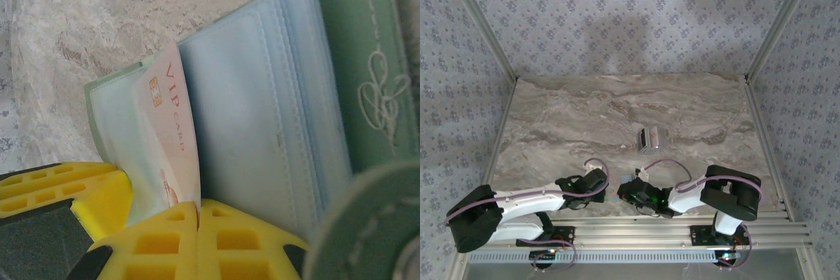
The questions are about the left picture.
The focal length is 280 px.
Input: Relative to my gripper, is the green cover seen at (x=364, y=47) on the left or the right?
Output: Right.
